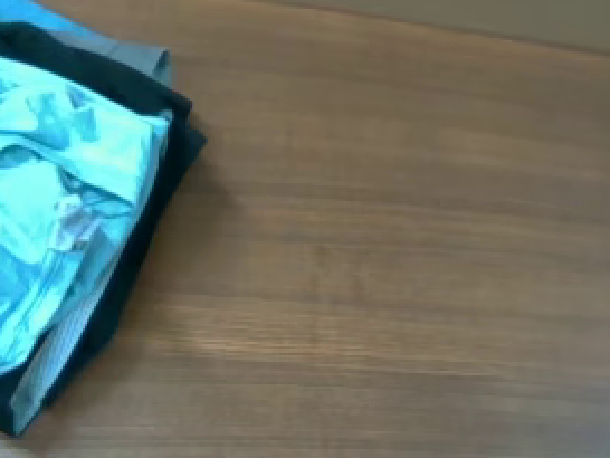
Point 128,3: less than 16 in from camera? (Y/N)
N.
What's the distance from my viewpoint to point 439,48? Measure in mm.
738 mm.
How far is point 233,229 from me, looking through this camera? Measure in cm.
58.9 cm.
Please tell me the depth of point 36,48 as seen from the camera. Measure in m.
0.477 m.
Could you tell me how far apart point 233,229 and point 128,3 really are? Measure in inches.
10.2 in.
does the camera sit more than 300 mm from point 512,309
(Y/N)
Y.
